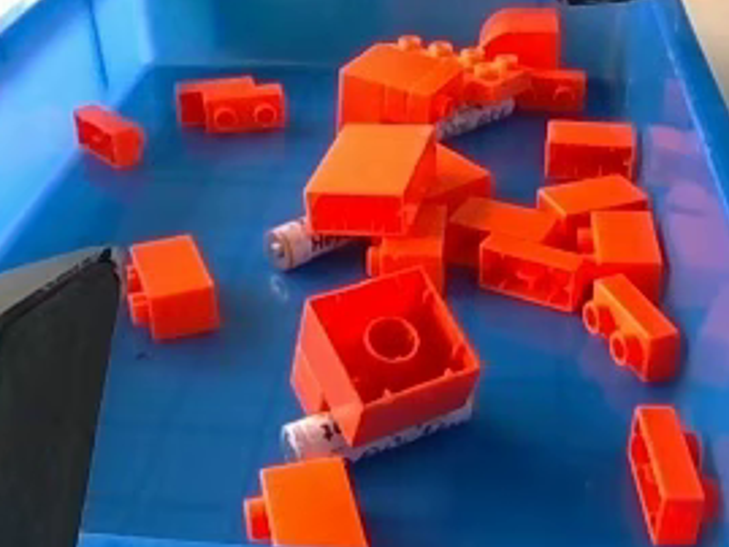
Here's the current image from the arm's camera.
what's the gap in depth from point x=55, y=445 to point x=684, y=58
Use centimeters. Just the number.
Answer:
24.0
In this picture, how far from the camera is point x=228, y=217, in centimeters? Just the number.
Answer:
36.6
Report the depth value at point x=369, y=388. Use centimeters. Just the number.
Answer:
24.8
At what distance from the camera does point x=115, y=182 appear, in centimeters? Just the number.
Answer:
38.8
